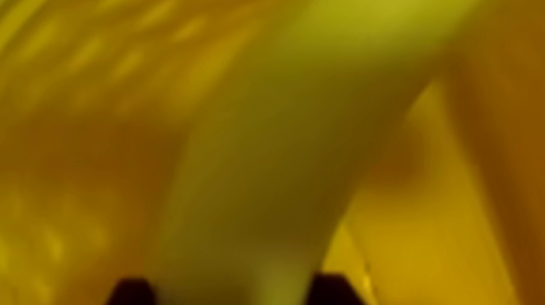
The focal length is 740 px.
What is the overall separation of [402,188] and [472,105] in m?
0.040

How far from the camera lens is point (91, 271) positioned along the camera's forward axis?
245 millimetres

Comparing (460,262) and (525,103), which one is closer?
(525,103)

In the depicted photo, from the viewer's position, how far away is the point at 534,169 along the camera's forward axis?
0.765ft

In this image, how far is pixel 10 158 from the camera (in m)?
0.217

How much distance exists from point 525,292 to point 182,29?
0.154m

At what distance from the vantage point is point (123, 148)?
0.260 metres

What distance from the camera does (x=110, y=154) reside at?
0.840 ft

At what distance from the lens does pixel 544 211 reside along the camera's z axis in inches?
9.37

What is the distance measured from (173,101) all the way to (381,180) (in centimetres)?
8.2

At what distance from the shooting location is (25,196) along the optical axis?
22.4 cm

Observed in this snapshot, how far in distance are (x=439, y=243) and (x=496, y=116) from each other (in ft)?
0.163

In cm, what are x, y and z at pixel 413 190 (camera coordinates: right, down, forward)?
(5.1, 1.4, 26.3)

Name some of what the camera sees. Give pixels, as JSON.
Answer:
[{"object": "yellow banana", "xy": [313, 143]}]

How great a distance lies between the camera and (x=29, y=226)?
8.83 inches

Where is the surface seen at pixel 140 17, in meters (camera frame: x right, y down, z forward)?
(-0.042, -0.044, 0.231)
